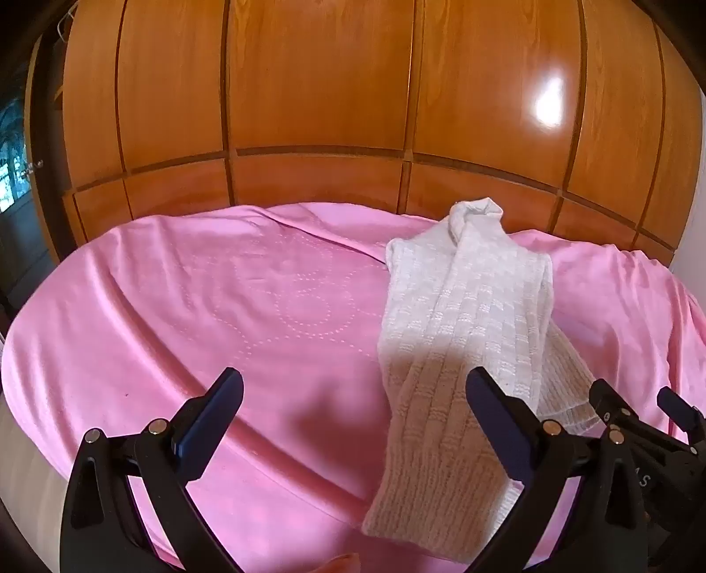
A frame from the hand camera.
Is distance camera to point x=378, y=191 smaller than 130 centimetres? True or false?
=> true
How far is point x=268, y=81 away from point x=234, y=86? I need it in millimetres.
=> They're about 77 millimetres apart.
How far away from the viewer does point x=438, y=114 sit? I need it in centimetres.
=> The camera is 42 centimetres from point x=438, y=114.
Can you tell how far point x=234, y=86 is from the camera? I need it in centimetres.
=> About 39 centimetres.
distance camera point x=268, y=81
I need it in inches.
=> Somewhere near 15 inches.
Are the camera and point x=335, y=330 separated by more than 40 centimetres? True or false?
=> false
